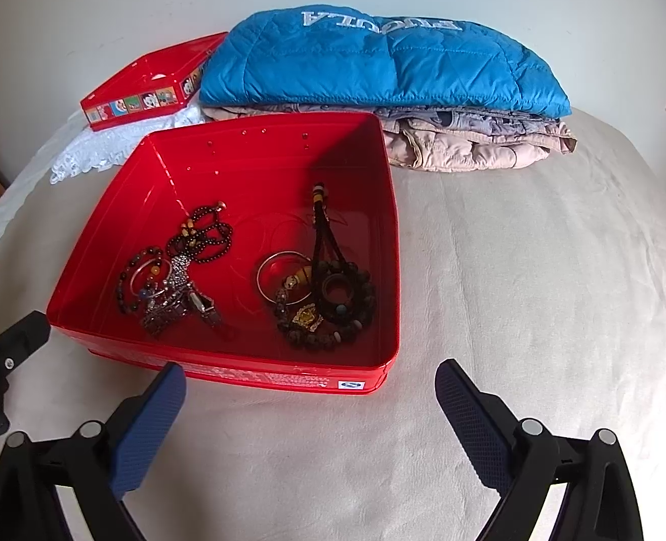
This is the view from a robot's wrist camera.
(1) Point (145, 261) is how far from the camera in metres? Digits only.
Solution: 0.260
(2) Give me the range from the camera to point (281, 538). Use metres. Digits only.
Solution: 0.142
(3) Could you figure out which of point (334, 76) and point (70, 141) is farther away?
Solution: point (70, 141)
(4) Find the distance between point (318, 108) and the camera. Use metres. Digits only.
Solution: 0.338
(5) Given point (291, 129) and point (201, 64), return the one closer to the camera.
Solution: point (291, 129)
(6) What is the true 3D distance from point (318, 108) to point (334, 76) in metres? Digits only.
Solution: 0.049
